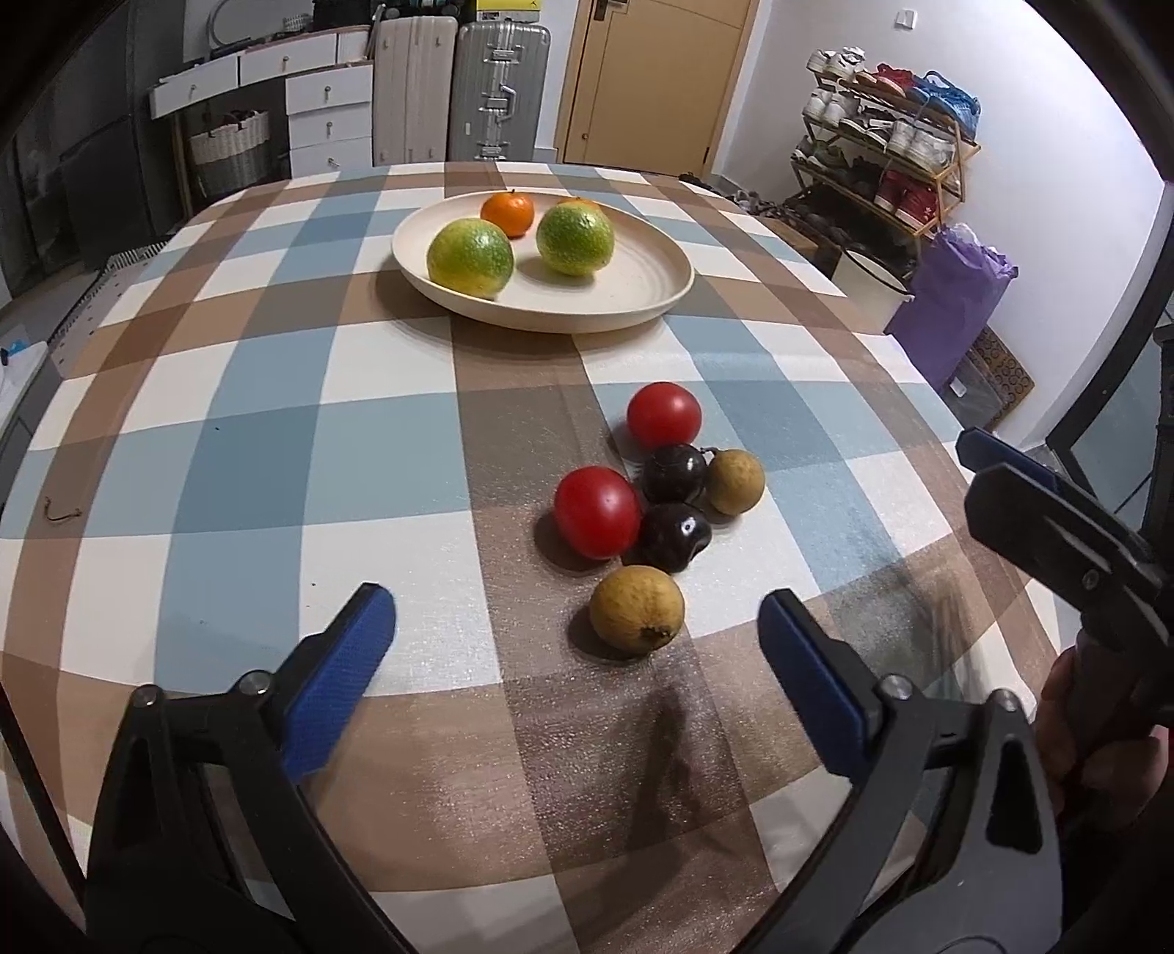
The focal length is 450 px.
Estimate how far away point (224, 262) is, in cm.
26.0
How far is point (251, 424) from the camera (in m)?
0.170
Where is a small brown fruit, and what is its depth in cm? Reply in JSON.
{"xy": [637, 604], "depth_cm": 12.5}
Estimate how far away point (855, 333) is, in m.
0.334
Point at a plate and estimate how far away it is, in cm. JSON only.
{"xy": [646, 276], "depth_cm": 30.0}
